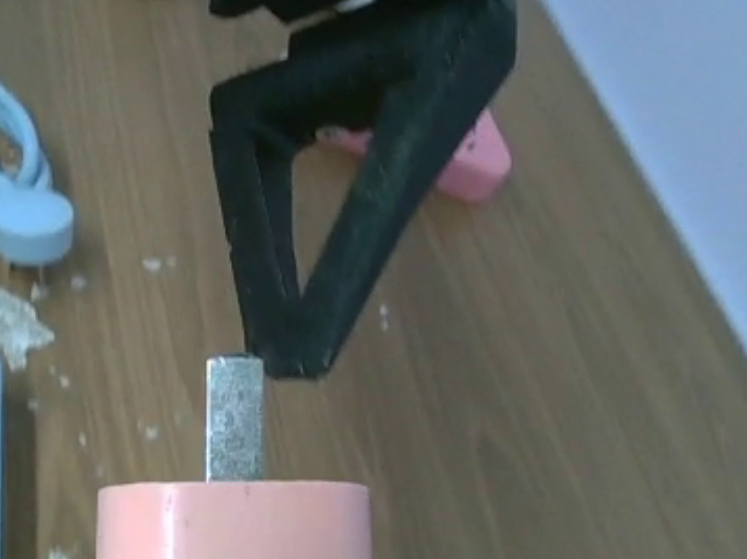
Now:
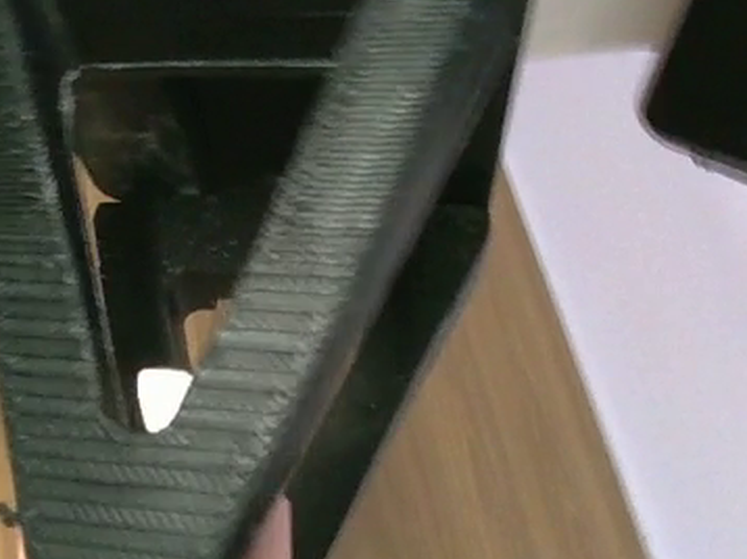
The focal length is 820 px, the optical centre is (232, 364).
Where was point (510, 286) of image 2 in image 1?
[595, 169]
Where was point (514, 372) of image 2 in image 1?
[607, 245]
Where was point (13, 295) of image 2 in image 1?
moved
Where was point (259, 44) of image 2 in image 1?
moved
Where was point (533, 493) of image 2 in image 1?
[640, 352]
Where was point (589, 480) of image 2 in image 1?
[702, 340]
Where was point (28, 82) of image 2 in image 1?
moved
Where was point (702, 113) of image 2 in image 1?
moved
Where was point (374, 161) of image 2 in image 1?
moved
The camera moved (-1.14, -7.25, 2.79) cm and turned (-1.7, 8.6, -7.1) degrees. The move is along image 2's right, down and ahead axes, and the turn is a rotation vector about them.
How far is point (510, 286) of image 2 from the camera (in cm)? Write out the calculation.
In image 1: (595, 169)
Lens distortion: small
Corrected for the turn = (595, 169) rotated by (1.7, -8.6, 7.1) degrees = (479, 191)
Parallax in y = 191 - 286 = -95 px
Pixels from centre = 191 - 364 = -173 px
Depth = (focal length × move down - pixels from centre × move ahead) / parallax = (820 × (-7.25) - (-173) × 2.79) / (-95) = (-5945 - (-482.67)) / (-95) = -5462.33 / (-95) = 57.5 cm
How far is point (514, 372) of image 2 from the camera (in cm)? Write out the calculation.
In image 1: (607, 245)
Lens distortion: small
Corrected for the turn = (607, 245) rotated by (1.7, -8.6, 7.1) degrees = (481, 265)
Parallax in y = 265 - 372 = -107 px
Pixels from centre = 265 - 364 = -99 px
Depth = (focal length × move down - pixels from centre × move ahead) / parallax = (820 × (-7.25) - (-99) × 2.79) / (-107) = (-5945 - (-276.21)) / (-107) = -5668.79 / (-107) = 53.0 cm
